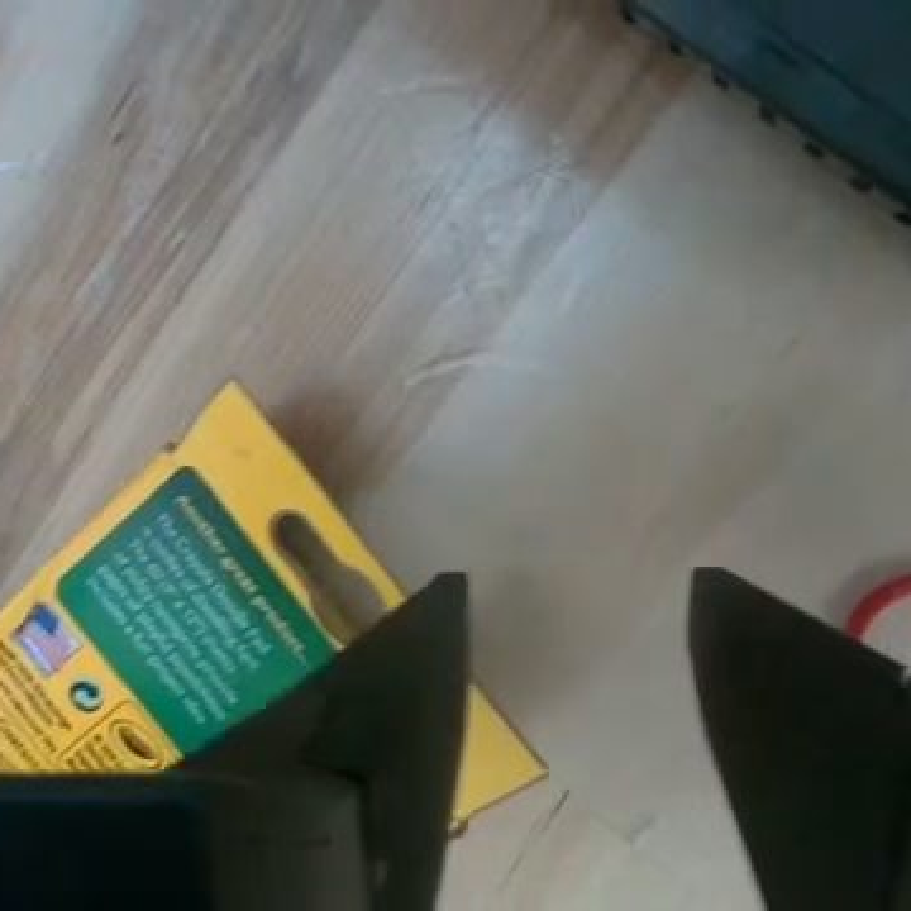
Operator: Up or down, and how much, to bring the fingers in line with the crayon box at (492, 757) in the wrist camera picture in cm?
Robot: 2.8 cm down.
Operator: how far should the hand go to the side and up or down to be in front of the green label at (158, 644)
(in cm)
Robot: 6.2 cm left, 1.0 cm down.
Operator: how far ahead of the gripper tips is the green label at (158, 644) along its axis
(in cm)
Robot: ~0.5 cm.
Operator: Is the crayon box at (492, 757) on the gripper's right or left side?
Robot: Left.
